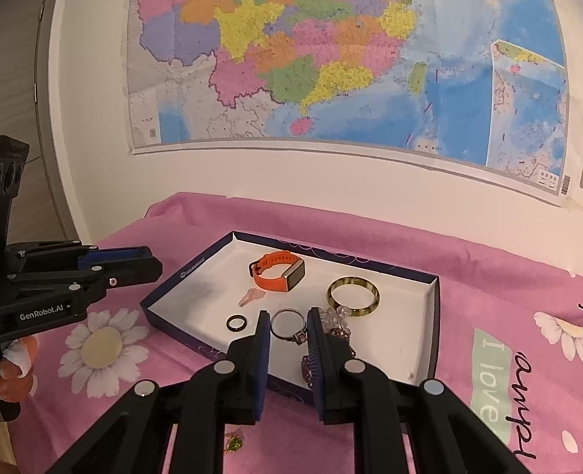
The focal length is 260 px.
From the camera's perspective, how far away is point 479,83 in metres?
0.226

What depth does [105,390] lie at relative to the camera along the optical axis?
0.173 metres

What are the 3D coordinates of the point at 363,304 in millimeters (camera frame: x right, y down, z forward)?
(83, 76, 283)

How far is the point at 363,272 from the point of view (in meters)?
0.314

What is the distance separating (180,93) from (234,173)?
21.8 centimetres

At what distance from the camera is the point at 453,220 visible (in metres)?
0.327

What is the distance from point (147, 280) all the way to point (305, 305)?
18.0cm

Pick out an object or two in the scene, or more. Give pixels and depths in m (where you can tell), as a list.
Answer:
- green stone (233, 444): 0.144 m
- gold bangle (353, 296)
- pink flowered cloth (497, 283): 0.292 m
- orange watch band (279, 276)
- pink charm (250, 297): 0.296 m
- small black ring (237, 324)

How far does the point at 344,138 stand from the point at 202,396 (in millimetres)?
365

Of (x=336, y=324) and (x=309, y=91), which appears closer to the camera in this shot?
(x=336, y=324)

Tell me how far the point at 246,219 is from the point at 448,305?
358mm

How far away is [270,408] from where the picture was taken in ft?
0.587

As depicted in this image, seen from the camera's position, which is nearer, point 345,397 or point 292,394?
point 345,397

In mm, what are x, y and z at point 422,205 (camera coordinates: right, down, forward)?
(190, -48, 343)

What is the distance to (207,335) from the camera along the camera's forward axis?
9.82 inches

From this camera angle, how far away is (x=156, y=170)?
580mm

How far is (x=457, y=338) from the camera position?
22.1 cm

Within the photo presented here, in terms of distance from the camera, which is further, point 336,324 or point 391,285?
point 391,285
